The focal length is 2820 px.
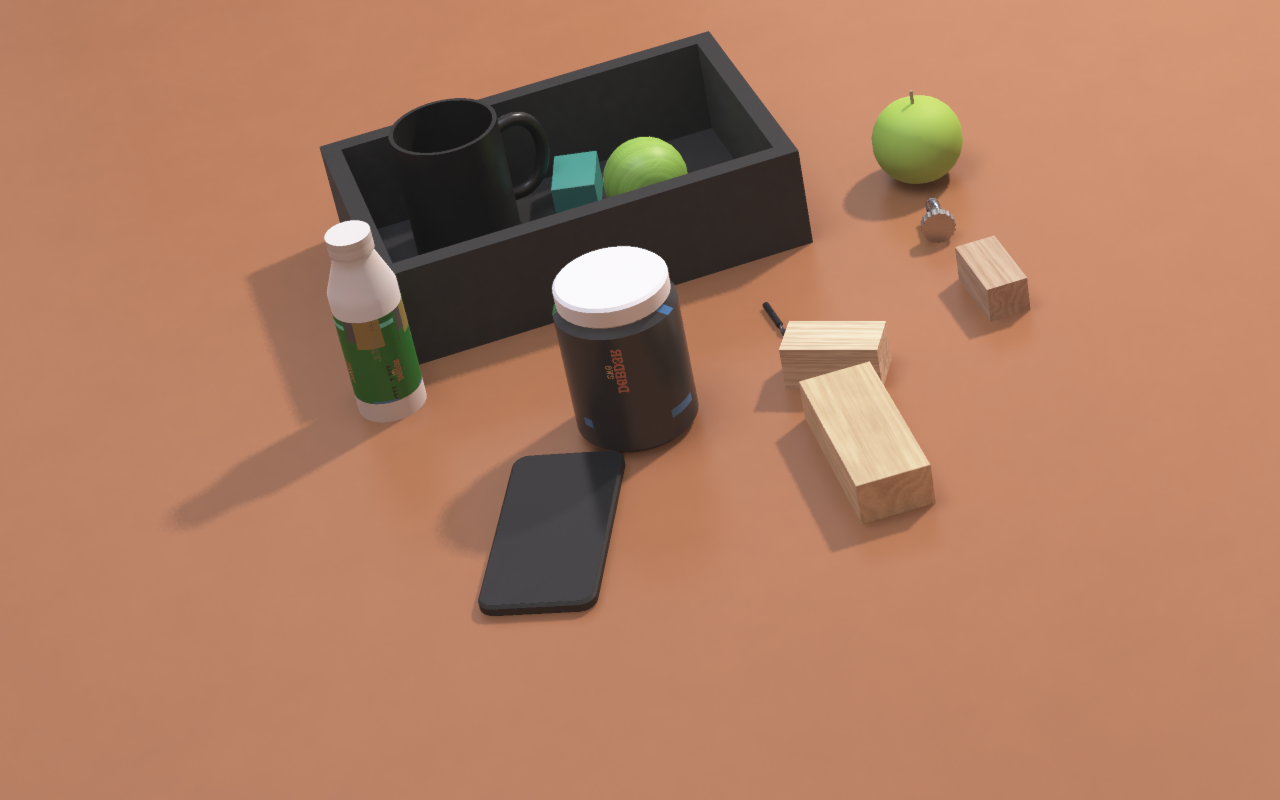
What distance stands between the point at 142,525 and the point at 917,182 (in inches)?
23.29

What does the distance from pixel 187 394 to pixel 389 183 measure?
232mm

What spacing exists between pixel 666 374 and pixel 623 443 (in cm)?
5.5

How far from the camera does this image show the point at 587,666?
5.360 feet

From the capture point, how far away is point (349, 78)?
227.9cm

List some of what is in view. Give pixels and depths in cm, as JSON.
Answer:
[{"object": "jar", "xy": [624, 349], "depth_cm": 174.4}, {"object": "mug", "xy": [460, 170], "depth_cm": 195.6}]

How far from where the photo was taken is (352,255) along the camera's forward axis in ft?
5.923

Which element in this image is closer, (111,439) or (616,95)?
(111,439)

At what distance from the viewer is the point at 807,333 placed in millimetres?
1818

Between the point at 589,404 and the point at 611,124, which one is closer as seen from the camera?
the point at 589,404

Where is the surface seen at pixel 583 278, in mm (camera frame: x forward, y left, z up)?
(1764, 35, 76)

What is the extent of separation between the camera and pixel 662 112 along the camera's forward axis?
6.857 feet

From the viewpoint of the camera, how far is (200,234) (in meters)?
2.115

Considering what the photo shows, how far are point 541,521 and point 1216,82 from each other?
0.646m

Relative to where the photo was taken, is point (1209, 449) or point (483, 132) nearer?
point (1209, 449)

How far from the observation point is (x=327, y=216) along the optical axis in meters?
2.105

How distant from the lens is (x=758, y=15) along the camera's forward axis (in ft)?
7.376

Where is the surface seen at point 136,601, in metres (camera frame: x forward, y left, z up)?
(1.758, 0.314, -0.126)
